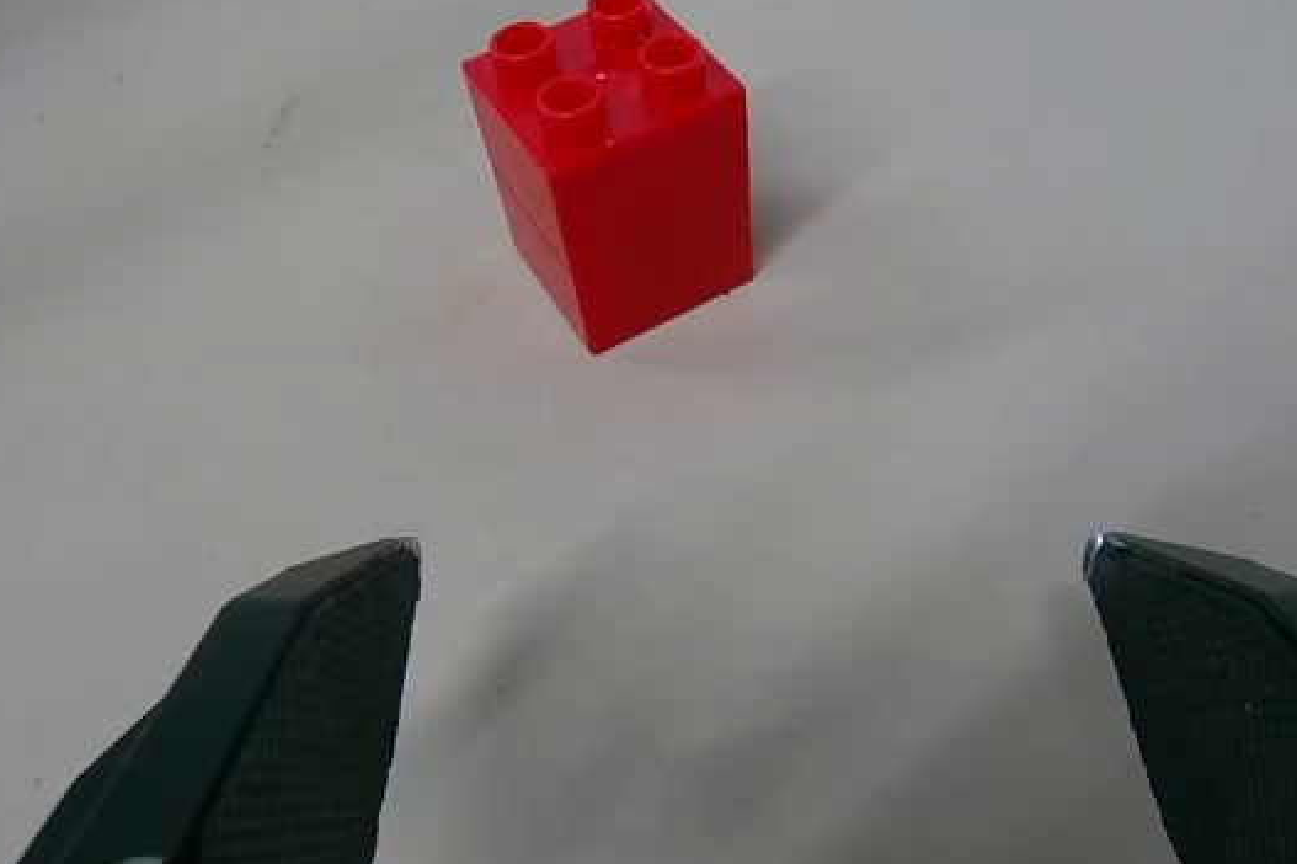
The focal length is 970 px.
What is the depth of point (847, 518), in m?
0.13
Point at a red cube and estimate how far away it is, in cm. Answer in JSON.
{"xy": [611, 119], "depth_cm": 13.1}
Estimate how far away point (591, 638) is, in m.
0.13
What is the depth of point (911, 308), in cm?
15.2
